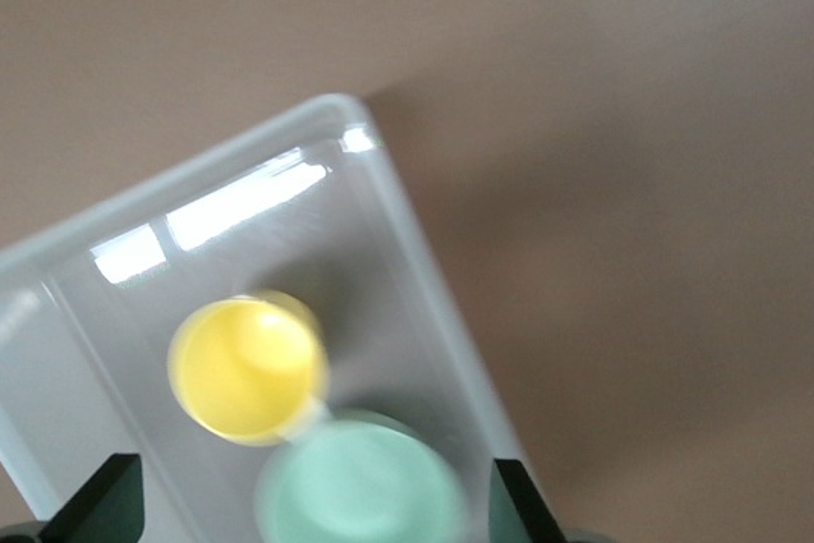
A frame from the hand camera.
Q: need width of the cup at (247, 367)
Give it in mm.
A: 84 mm
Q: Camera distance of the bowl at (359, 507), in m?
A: 0.418 m
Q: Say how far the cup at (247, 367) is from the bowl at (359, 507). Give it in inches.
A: 5.6 in
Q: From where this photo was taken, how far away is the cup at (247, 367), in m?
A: 0.359 m
